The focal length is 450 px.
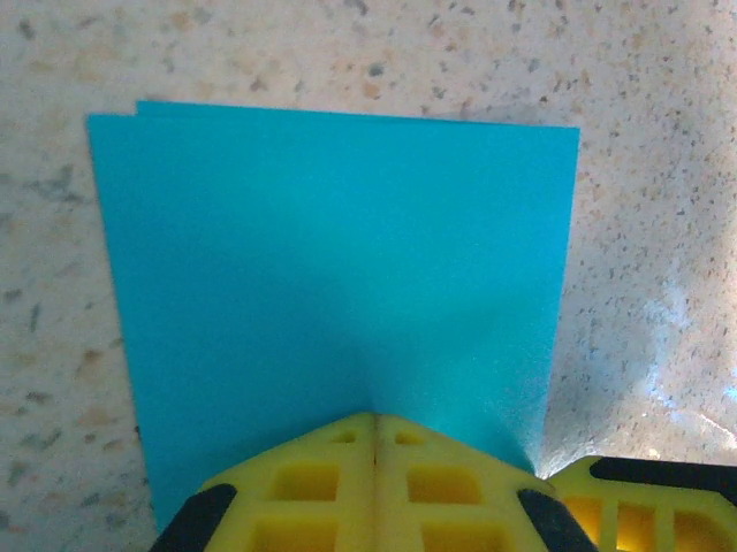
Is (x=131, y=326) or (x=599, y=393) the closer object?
(x=131, y=326)

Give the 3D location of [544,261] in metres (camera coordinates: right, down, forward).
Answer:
(0.044, -0.003, 0.111)

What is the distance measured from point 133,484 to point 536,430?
102mm

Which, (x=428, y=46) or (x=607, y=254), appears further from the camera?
(x=607, y=254)

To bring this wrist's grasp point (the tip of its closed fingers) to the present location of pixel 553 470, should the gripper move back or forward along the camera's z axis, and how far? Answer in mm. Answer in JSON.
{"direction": "forward", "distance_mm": 47}

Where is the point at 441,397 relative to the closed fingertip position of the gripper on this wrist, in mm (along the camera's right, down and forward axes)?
(15, -6, 9)

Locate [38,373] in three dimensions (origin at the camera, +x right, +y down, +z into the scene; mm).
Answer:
(-45, 13, 61)

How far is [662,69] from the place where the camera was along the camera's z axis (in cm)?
12.8

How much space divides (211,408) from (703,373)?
0.208 metres

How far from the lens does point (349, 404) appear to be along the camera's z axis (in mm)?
89

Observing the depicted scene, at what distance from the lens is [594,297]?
132 millimetres

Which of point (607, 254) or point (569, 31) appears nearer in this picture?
point (569, 31)

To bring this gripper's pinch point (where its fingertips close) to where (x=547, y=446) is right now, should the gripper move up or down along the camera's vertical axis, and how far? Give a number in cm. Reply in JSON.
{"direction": "down", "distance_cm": 1.8}

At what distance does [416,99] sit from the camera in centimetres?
8.5

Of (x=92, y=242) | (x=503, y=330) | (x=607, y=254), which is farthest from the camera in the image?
(x=607, y=254)

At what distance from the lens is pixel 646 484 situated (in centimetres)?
10.3

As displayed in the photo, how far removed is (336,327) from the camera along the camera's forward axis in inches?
3.29

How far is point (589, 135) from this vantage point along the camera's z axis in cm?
11.5

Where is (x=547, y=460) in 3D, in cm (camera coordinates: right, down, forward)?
(5.5, 5.7, 13.7)

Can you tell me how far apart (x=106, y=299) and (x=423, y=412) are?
6.8cm

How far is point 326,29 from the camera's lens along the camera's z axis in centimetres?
7.3

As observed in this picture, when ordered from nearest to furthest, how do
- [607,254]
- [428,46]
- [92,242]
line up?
[92,242] < [428,46] < [607,254]

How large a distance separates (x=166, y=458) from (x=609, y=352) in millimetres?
132

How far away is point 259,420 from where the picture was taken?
79 millimetres

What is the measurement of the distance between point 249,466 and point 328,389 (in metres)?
0.021

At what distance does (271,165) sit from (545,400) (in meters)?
0.100

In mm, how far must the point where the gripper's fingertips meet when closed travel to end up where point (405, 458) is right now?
22
